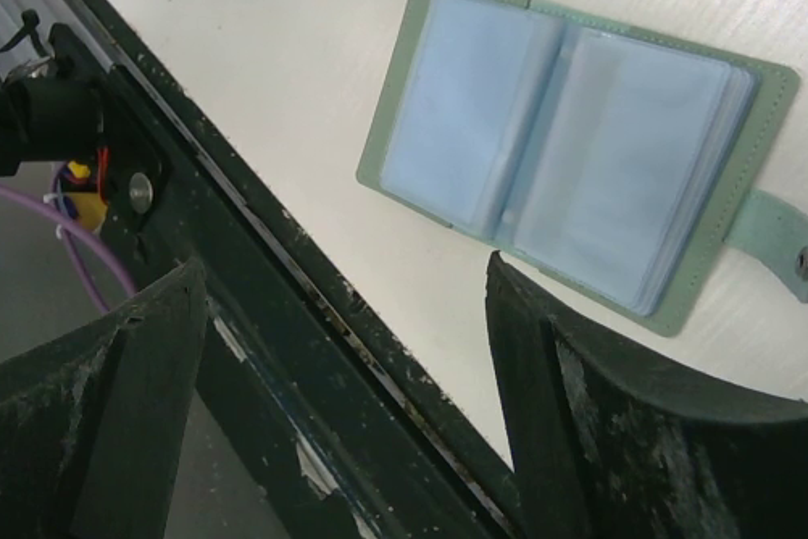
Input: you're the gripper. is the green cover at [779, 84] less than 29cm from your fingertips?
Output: Yes
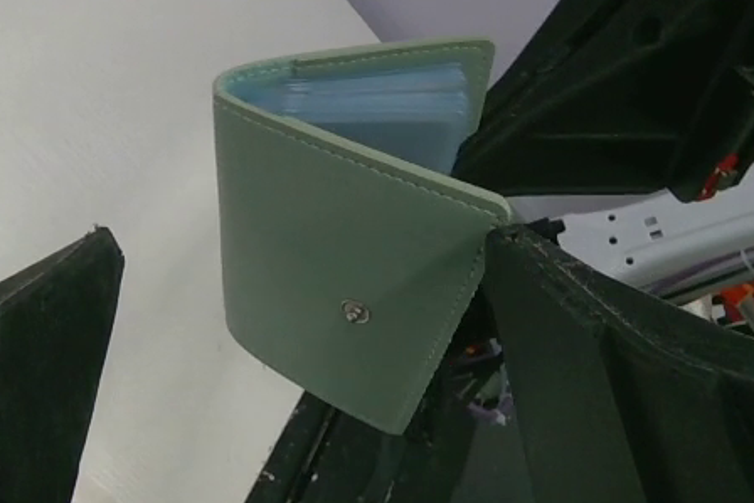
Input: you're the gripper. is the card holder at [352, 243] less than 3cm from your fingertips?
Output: Yes
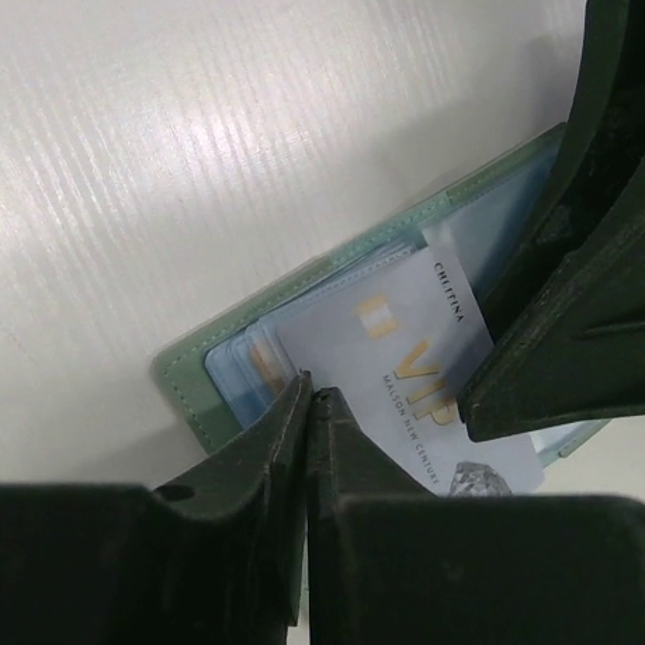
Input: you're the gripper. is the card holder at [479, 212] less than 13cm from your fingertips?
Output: Yes
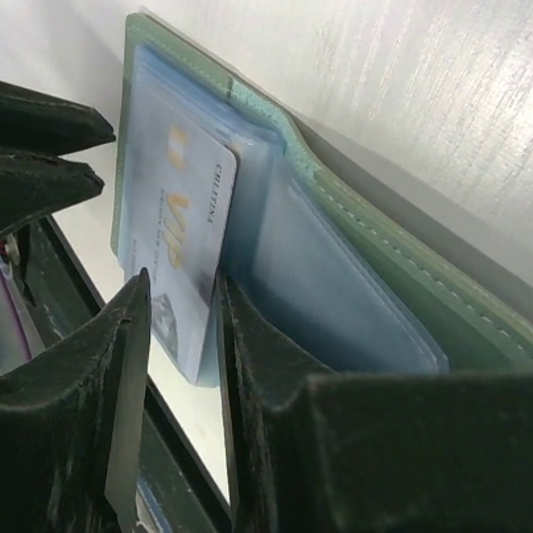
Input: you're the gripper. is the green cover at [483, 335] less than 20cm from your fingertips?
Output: Yes
